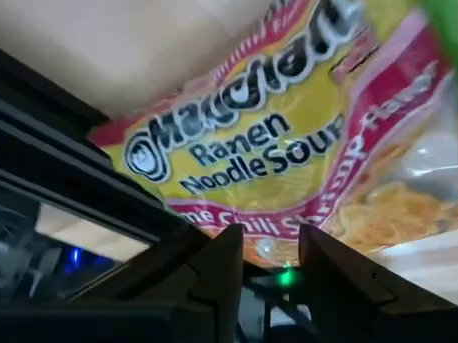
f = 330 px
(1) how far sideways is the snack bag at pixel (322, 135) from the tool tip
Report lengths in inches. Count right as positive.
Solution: 0.6
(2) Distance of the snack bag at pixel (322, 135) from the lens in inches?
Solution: 3.9
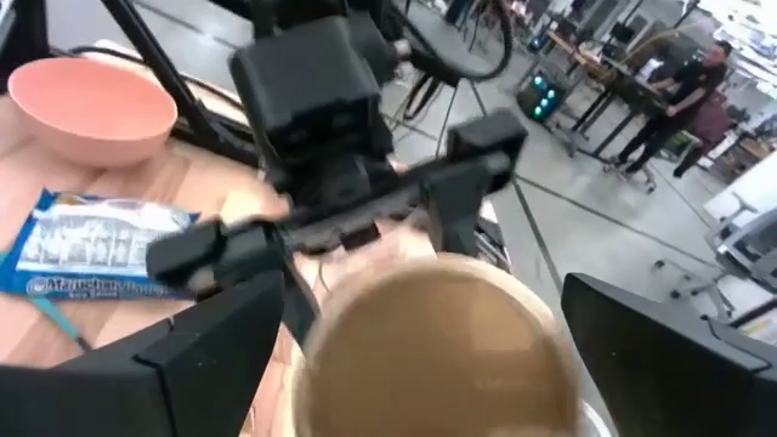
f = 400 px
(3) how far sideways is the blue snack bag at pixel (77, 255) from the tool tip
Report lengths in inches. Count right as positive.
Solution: -11.4
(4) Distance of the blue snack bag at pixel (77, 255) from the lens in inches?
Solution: 13.8
